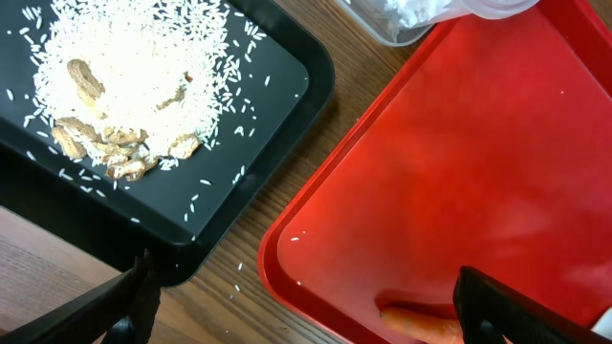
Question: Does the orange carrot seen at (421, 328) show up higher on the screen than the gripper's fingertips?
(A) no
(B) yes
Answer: (A) no

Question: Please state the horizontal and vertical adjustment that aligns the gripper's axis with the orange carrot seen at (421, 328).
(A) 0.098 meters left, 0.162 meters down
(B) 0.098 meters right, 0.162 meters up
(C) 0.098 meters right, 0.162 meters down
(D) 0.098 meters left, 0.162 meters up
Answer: (C) 0.098 meters right, 0.162 meters down

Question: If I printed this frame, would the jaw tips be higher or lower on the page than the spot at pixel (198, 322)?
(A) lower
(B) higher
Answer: (B) higher

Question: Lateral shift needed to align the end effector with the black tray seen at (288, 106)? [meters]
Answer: 0.012 meters left

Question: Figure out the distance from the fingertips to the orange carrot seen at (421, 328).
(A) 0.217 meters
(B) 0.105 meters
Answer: (A) 0.217 meters

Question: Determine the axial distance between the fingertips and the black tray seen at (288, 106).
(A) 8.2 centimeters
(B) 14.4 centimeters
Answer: (B) 14.4 centimeters

